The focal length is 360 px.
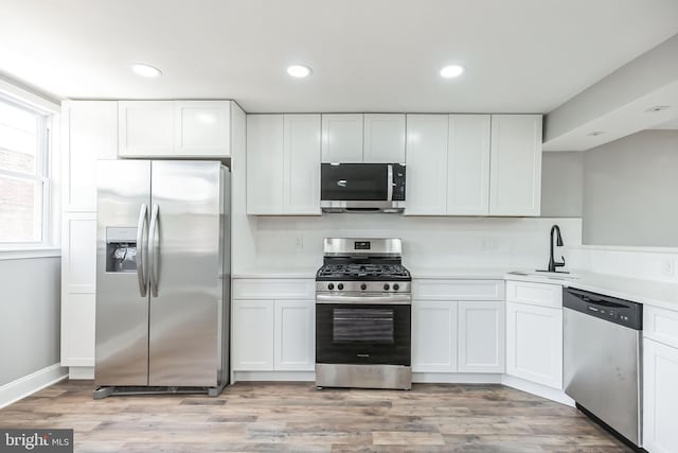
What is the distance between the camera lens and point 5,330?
2.58 m

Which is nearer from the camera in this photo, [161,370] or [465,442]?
[465,442]

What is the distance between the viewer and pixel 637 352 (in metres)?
1.99

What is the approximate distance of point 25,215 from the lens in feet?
9.37

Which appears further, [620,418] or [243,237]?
[243,237]

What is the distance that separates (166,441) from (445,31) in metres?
2.86

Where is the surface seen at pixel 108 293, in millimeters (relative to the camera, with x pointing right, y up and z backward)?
(-1784, -517, -2754)

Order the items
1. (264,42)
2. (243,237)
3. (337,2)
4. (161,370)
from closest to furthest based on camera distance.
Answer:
(337,2) → (264,42) → (161,370) → (243,237)

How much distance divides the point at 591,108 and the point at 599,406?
2.04m

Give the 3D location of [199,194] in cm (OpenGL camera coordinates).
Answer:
(-108, 25, -275)

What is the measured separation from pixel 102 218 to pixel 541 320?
11.5 feet

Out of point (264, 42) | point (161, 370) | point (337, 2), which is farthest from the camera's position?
point (161, 370)

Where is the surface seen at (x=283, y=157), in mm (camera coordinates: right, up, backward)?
(-515, 638, -3297)

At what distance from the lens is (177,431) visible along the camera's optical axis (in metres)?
2.26

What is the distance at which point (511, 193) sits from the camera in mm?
3229

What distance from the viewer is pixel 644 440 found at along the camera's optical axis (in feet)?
6.41

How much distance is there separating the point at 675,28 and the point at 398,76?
4.87ft

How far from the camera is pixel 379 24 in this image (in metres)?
1.86

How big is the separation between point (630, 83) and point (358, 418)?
279cm

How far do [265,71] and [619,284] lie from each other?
280 centimetres

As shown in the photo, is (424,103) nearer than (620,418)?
No

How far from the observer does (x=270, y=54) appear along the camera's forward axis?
7.21ft

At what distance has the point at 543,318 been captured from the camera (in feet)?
9.02
